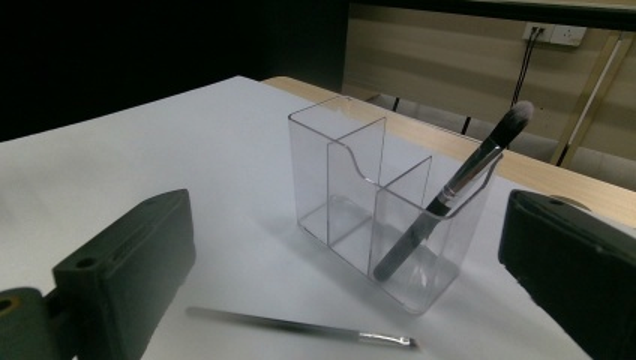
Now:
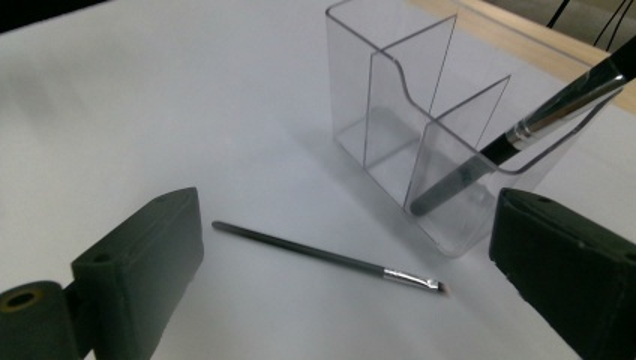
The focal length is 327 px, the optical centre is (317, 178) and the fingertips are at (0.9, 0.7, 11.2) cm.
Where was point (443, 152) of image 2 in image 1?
[392, 224]
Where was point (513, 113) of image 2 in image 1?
[438, 186]
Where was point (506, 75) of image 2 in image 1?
[428, 156]
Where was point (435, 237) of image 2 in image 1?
[400, 298]
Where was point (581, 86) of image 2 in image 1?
[477, 155]
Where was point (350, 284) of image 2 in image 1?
[328, 352]
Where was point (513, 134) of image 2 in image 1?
[442, 196]
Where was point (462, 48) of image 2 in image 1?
[394, 140]
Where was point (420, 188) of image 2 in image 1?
[379, 255]
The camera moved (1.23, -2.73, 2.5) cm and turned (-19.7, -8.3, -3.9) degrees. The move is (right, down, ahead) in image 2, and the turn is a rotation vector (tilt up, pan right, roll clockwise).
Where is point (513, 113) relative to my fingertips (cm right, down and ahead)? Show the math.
In image 1: (438, 186)
Lens distortion: small
With the camera's turn undone = (438, 186) rotated by (19.7, 8.3, 3.9) degrees = (507, 77)
Shift in y = 77 - 113 = -36 px
Pixels from centre = 77 - 178 = -101 px
Depth = (focal length * move down - pixels from centre * move ahead) / shift = (327 * (-2.73) - (-101) * 2.5) / (-36) = (-892.71 - (-252.5)) / (-36) = -640.21 / (-36) = 17.8 cm
Right of the camera = (x - centre x) * depth / focal length = (513 - 317) * 17.8 / 327 = 10.7 cm
Down from the camera = (y - centre y) * depth / focal length = (113 - 178) * 17.8 / 327 = -3.5 cm
Offset = (right, down, depth) - fingertips = (10.7, -3.5, 17.8) - (0.9, 0.7, 11.2) = (9.8, -4.2, 6.6) cm
If I closed now, would that point be between the fingertips? no
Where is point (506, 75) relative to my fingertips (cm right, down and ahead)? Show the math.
In image 1: (428, 156)
Lens distortion: small
With the camera's turn undone = (428, 156) rotated by (19.7, 8.3, 3.9) degrees = (503, 41)
Shift in y = 41 - 75 = -34 px
Pixels from centre = 41 - 178 = -137 px
Depth = (focal length * move down - pixels from centre * move ahead) / shift = (327 * (-2.73) - (-137) * 2.5) / (-34) = (-892.71 - (-342.5)) / (-34) = -550.21 / (-34) = 16.2 cm
Right of the camera ≈ 9.5 cm
Down from the camera ≈ -5.2 cm
Offset = (right, down, depth) - fingertips = (9.5, -5.2, 16.2) - (0.9, 0.7, 11.2) = (8.6, -5.9, 5.0) cm
If I closed now, would that point be between the fingertips? no
